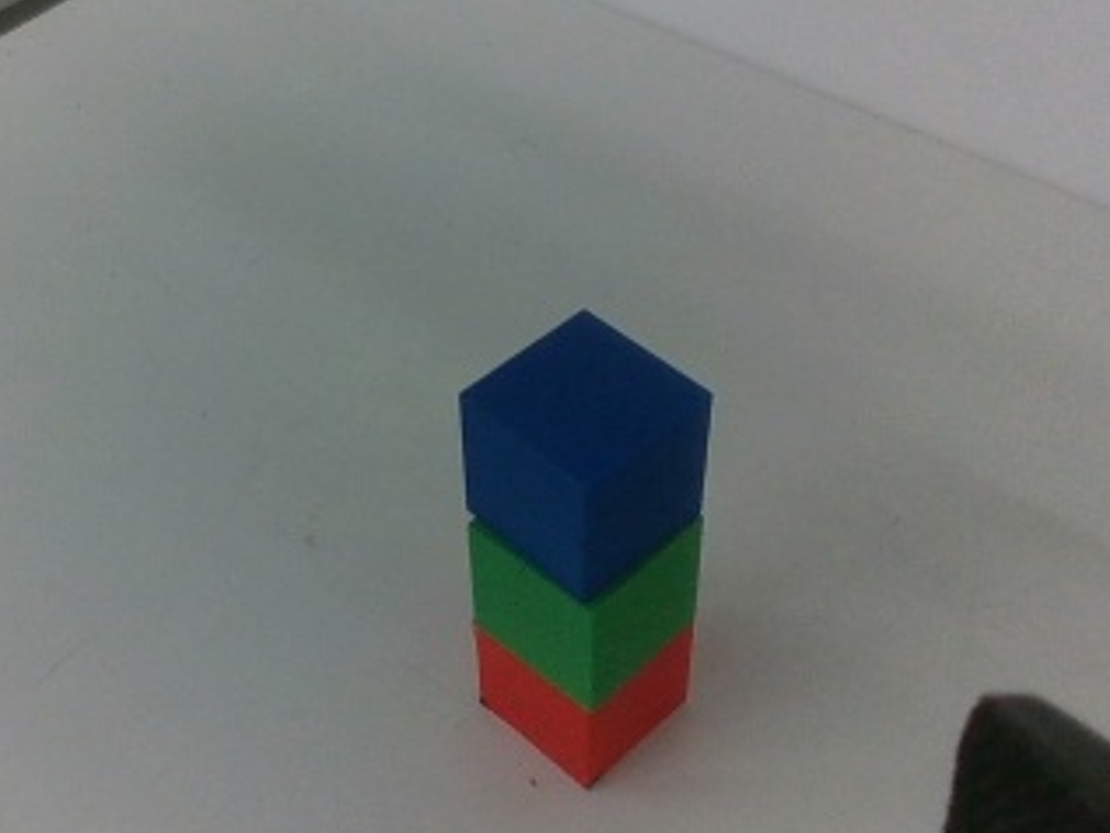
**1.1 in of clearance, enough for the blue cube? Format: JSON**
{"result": false}

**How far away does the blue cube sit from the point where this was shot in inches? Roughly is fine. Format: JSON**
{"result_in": 17}

